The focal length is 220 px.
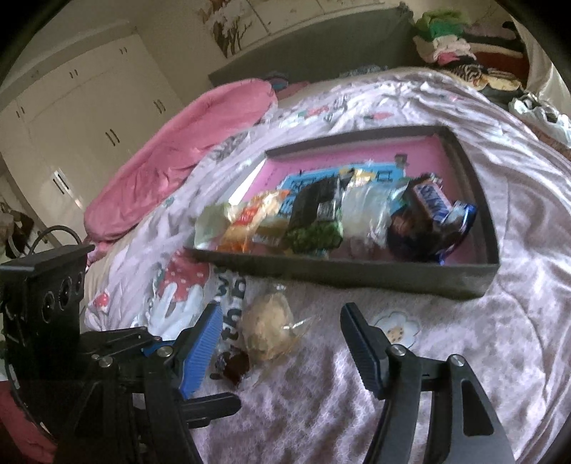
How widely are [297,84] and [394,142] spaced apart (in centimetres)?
185.1

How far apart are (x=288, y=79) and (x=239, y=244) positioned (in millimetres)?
2120

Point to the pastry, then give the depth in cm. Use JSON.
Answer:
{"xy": [268, 328], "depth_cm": 14.1}

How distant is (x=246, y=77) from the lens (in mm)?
1764

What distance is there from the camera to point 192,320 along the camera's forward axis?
0.662 ft

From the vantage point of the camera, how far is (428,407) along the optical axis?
75 millimetres

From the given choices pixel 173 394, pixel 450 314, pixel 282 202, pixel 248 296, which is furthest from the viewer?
pixel 282 202

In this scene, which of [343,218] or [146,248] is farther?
[146,248]

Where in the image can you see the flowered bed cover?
(464, 339)

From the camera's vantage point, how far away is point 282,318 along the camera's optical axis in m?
0.146

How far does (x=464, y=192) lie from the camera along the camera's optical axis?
14.7cm

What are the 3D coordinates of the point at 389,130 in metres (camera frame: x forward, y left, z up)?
(0.244, -0.147, 0.165)

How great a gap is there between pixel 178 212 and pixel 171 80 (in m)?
3.002

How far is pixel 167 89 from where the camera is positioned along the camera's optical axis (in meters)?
2.039

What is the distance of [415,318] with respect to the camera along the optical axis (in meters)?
0.120

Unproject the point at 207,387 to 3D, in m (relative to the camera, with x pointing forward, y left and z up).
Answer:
(0.149, 0.063, -0.115)

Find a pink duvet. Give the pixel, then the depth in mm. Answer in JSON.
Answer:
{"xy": [178, 154], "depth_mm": 653}

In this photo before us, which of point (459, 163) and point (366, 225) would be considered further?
point (459, 163)

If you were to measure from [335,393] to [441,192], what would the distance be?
0.476 feet

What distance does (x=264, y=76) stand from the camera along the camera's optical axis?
161.5 cm

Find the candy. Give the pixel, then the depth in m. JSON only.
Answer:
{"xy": [232, 364], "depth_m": 0.154}
